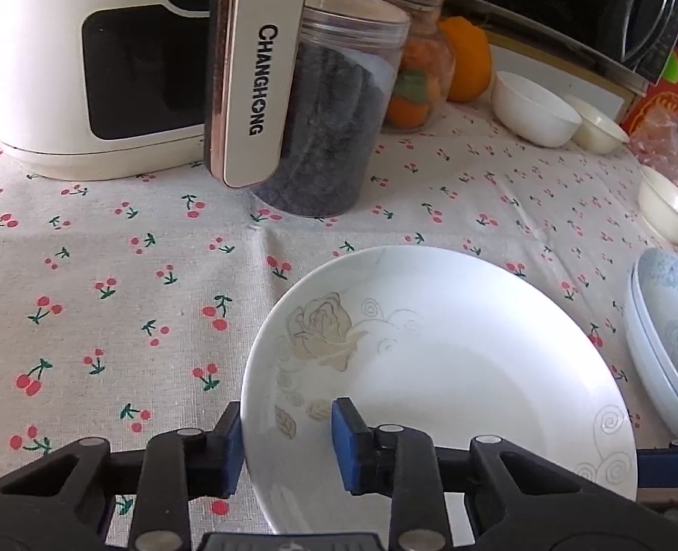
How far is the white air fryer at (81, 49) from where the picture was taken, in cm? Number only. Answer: 17.2
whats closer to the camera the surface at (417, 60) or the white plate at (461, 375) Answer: white plate at (461, 375)
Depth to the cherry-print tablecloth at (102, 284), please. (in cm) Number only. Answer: 19.2
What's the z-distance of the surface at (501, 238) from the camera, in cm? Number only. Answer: 29.5
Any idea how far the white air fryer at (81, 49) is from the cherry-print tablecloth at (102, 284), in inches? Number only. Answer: 4.7
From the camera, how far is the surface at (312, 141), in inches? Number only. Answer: 9.0
